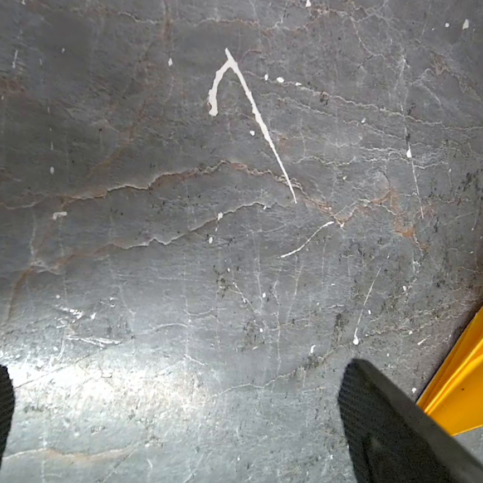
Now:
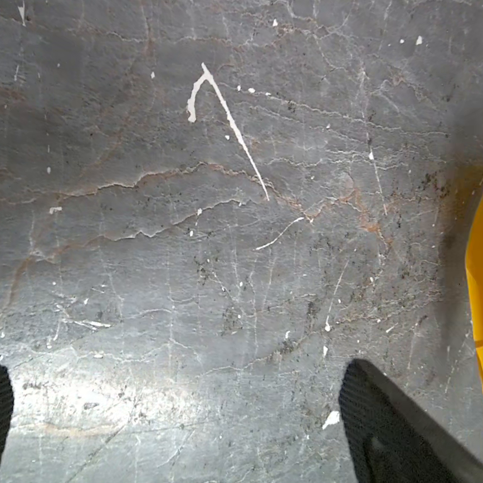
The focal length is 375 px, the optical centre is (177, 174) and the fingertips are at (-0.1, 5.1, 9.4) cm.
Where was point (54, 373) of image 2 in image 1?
[58, 395]
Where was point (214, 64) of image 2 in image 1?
[239, 50]
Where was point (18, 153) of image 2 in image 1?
[17, 151]
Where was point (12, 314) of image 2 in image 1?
[11, 331]
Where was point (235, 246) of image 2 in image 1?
[258, 254]
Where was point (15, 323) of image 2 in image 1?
[15, 341]
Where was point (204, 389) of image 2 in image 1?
[221, 409]
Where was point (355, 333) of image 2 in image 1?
[385, 346]
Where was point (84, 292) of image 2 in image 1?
[92, 306]
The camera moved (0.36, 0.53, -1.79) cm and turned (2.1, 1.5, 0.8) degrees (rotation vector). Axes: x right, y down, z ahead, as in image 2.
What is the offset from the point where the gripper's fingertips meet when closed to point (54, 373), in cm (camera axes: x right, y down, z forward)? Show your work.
In image 1: (58, 395)
Lens distortion: small
Corrected for the turn = (58, 395) rotated by (-2.1, -1.5, -0.8) degrees = (48, 418)
Disparity in y = 418 - 373 = 45 px
Pixels from centre = 418 - 174 = 244 px
Depth = (focal length * move down - pixels from centre * move ahead) / disparity = (375 * 0.53 - 244 * (-1.79)) / 45 = (198.75 - (-436.76)) / 45 = 635.51 / 45 = 14.1 cm
Right of the camera ~ -4.6 cm
Down from the camera ~ 7.0 cm
From the fingertips = (right, down, depth) - fingertips = (-4.6, 7.0, 14.1) - (-0.1, 5.1, 9.4) = (-4.5, 1.9, 4.7) cm
Between the fingers? no
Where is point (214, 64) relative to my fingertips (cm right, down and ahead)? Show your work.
In image 1: (239, 50)
Lens distortion: small
Corrected for the turn = (239, 50) rotated by (-2.1, -1.5, -0.8) degrees = (227, 65)
Disparity in x = 227 - 214 = 13 px
Pixels from centre = 227 - 177 = 50 px
Depth = (focal length * move right - pixels from centre * move ahead) / disparity = (375 * 0.36 - 50 * (-1.79)) / 13 = (135 - (-89.5)) / 13 = 224.5 / 13 = 17.3 cm
Right of the camera ~ 1.7 cm
Down from the camera ~ -4.7 cm
From the fingertips = (right, down, depth) - fingertips = (1.7, -4.7, 17.3) - (-0.1, 5.1, 9.4) = (1.8, -9.8, 7.9) cm
Between the fingers? no
